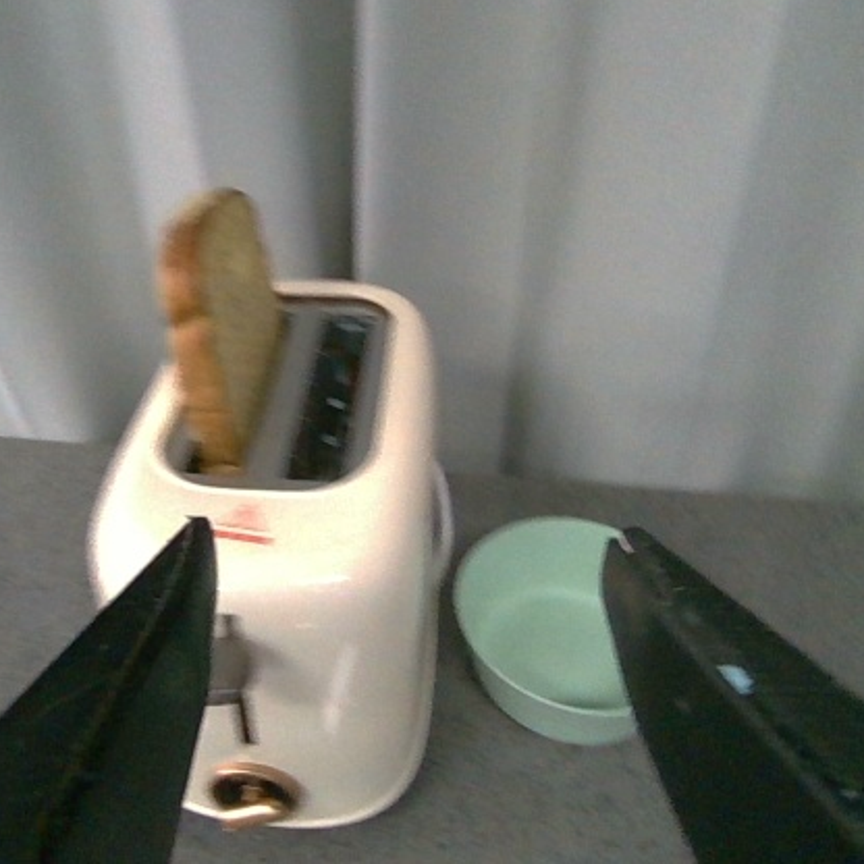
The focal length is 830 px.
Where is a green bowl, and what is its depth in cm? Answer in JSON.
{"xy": [528, 599], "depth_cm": 46.9}
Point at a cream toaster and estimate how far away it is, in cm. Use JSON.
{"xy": [335, 522], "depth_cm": 30.0}
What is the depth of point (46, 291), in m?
0.55
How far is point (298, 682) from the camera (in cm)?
29.8
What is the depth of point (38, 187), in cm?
51.4
